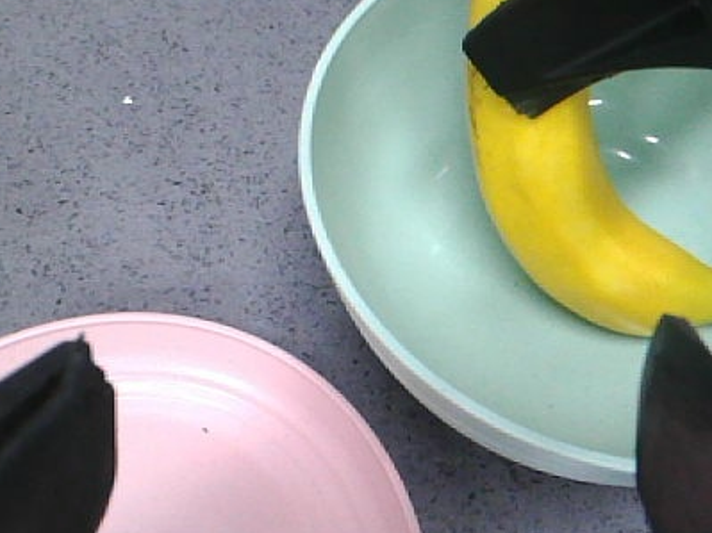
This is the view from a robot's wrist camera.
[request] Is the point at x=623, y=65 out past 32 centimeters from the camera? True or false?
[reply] False
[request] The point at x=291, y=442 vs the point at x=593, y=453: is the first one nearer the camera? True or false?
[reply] False
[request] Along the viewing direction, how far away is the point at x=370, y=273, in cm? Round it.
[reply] I'd say 30 centimeters.
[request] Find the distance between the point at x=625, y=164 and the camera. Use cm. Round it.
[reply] 34 centimeters from the camera.
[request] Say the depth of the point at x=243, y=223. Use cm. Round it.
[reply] 35 centimeters, roughly.
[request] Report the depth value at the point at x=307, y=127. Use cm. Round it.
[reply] Around 25 centimeters.
